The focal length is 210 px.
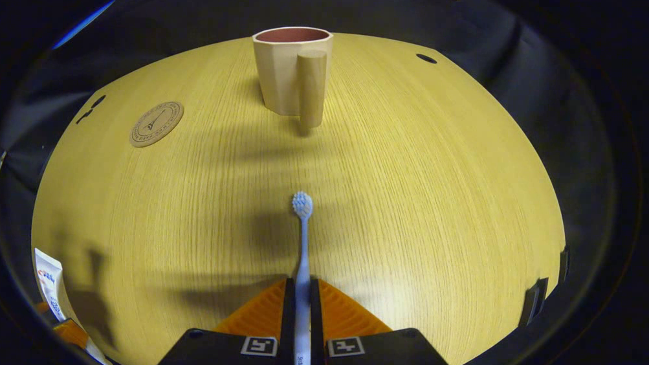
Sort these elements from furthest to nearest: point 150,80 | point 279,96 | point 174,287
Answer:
point 150,80
point 279,96
point 174,287

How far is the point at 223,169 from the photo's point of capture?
0.181 meters

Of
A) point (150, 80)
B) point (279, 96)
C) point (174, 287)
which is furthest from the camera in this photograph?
point (150, 80)

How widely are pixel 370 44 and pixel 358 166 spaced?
0.406m

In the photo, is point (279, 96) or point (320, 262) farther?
point (279, 96)

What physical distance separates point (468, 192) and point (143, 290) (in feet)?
1.172

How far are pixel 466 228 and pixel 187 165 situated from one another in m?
0.299

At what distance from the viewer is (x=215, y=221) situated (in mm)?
156

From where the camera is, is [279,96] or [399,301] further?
[279,96]

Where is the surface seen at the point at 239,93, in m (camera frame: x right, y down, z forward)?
(-0.112, -0.140, 0.241)

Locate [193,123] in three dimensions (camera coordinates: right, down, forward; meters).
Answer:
(-0.158, -0.085, 0.209)

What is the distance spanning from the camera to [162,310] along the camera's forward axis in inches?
4.16

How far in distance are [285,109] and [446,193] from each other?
0.199 m

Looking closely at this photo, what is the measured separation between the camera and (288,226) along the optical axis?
0.161m

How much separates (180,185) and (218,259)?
0.093m

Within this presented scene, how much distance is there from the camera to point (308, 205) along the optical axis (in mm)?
168

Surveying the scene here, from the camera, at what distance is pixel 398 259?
0.155 meters

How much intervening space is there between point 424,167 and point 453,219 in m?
0.068

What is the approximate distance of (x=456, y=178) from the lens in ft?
0.662

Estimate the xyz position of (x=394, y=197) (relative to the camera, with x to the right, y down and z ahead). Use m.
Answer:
(0.064, 0.014, 0.183)

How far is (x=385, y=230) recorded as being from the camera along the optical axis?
16.6cm

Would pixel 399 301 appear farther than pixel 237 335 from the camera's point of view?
Yes

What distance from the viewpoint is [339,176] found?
188 millimetres
